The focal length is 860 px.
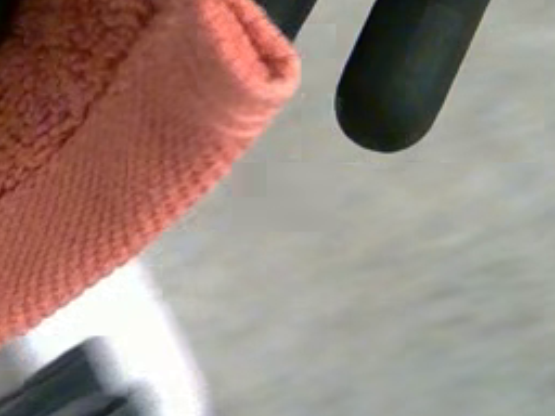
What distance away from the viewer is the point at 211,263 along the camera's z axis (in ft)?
2.356

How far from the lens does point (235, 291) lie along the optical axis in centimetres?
72.1

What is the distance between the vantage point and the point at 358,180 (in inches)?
25.78

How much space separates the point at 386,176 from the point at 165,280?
0.699ft

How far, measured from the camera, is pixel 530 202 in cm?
62.9

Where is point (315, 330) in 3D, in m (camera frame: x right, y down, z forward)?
(0.028, 0.097, 0.714)

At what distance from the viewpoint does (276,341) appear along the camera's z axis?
0.729 m

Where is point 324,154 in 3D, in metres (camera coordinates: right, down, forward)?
(0.033, -0.040, 0.654)

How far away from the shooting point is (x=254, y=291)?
716 mm

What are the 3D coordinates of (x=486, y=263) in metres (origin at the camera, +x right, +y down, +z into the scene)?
(0.146, 0.038, 0.654)

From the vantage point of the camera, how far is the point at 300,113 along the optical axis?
64.6cm

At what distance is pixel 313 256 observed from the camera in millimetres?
689

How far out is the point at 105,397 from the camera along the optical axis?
0.380m
